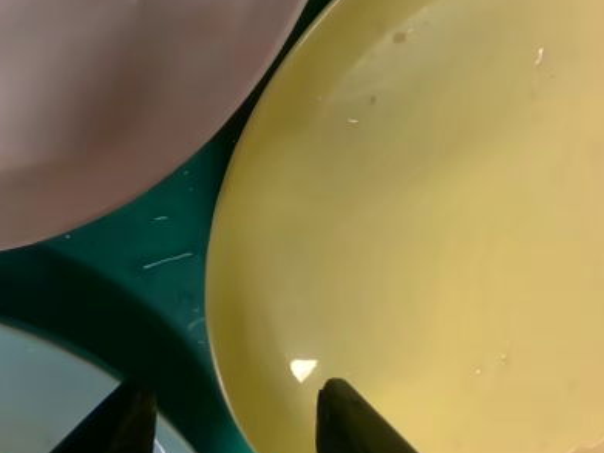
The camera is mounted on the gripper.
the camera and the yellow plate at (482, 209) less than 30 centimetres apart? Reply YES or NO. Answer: YES
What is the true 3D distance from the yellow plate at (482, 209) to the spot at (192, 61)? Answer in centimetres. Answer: 8.5 centimetres or so.
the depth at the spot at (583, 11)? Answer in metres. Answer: The camera is 0.126 metres from the spot at (583, 11).
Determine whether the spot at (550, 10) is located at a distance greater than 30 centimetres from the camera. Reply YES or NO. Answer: NO
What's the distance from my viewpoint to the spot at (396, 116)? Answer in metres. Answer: Close to 0.128 metres.
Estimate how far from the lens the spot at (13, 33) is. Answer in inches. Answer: Roughly 4.0 inches from the viewpoint.
